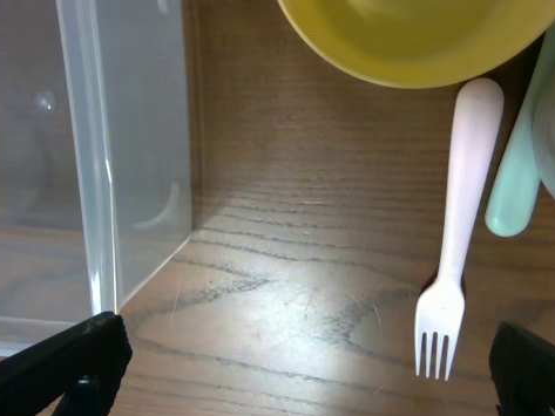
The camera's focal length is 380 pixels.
To be level with the fork, the gripper must still advance 11.1 centimetres.
For the arm to point straight at the fork, its up/down shift in the gripper's own frame is 3.9 centimetres up.
Projected onto the approach axis, the distance from the fingertips to the pale green utensil handle comes to 10.0 centimetres.
I need to move sideways to line up with the fork, and the move is 8.2 centimetres right.
Relative to the end effector, the pale green utensil handle falls on the right.
